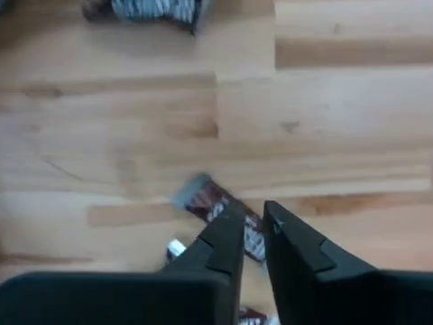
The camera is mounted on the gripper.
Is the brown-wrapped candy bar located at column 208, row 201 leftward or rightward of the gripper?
Left.
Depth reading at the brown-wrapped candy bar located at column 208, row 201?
20.9 cm.
